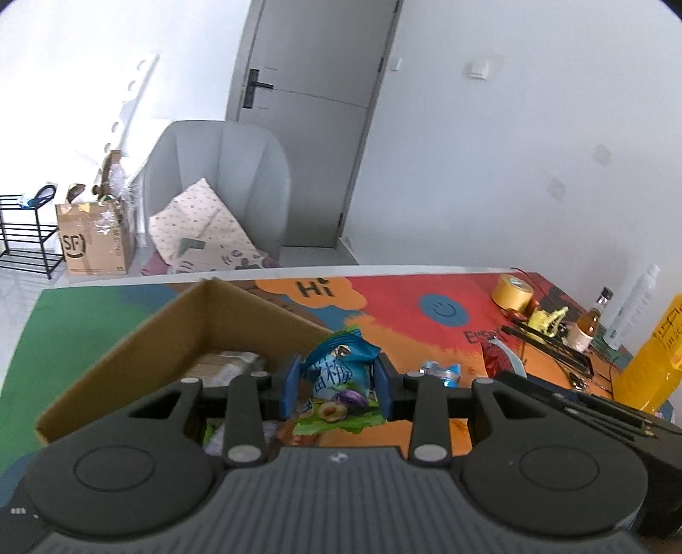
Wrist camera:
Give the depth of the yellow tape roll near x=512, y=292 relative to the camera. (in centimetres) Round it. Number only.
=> 56
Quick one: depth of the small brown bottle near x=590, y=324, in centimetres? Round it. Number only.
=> 47
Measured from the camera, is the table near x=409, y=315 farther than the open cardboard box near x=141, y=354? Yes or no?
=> yes
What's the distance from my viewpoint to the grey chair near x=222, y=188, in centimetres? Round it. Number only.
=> 95
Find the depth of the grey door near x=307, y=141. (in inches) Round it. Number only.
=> 70
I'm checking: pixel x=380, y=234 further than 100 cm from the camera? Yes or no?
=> yes
